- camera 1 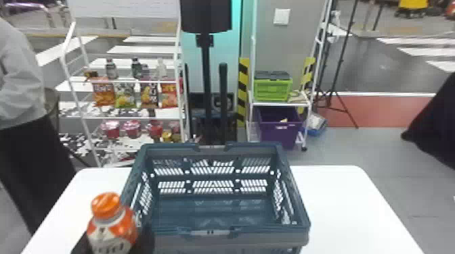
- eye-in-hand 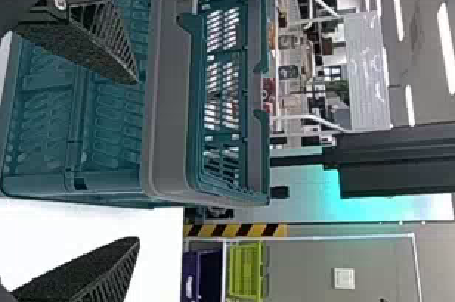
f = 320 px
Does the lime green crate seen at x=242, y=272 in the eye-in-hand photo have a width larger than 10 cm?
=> yes
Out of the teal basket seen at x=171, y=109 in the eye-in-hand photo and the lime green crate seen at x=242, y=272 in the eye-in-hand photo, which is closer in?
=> the teal basket
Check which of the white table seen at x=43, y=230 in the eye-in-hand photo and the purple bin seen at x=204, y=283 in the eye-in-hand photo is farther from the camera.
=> the purple bin
